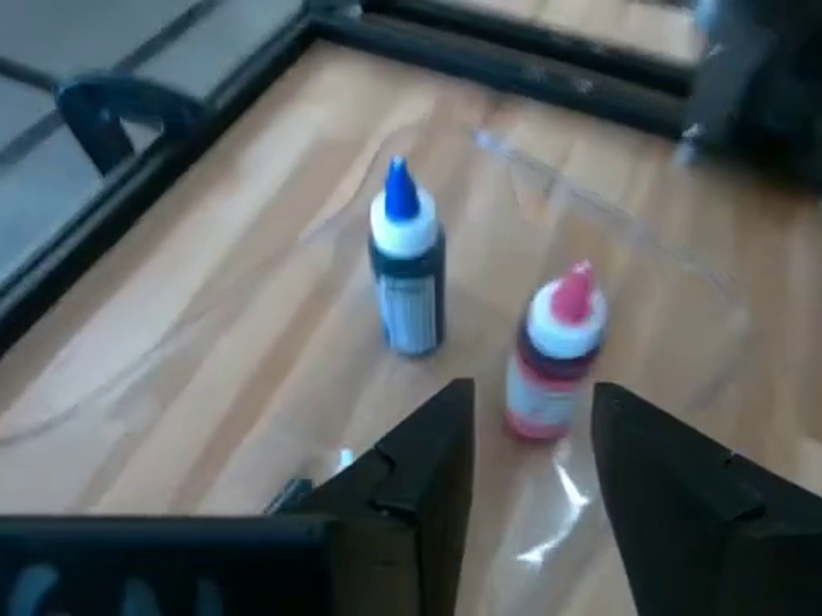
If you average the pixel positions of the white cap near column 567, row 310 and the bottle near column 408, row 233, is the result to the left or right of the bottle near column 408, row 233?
Right.
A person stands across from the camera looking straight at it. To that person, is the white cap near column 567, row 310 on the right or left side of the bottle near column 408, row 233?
Left.
